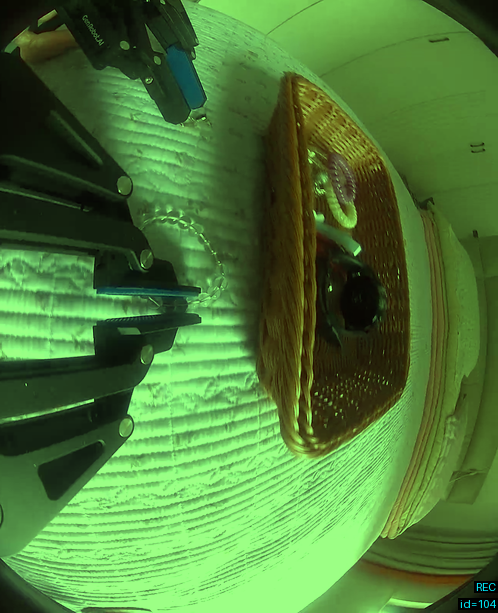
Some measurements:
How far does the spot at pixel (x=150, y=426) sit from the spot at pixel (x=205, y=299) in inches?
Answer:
3.2 inches
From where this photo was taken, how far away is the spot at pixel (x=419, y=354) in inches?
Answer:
22.0 inches
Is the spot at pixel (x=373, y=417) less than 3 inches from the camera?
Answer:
no
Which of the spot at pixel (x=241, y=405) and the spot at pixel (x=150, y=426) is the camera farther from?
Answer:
the spot at pixel (x=241, y=405)
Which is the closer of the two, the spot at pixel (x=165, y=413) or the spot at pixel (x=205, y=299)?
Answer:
the spot at pixel (x=165, y=413)
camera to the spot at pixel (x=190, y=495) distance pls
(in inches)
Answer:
4.6 inches
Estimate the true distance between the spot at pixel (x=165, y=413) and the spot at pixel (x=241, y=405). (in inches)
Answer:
2.1 inches
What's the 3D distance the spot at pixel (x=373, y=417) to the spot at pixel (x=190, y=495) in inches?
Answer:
5.6 inches
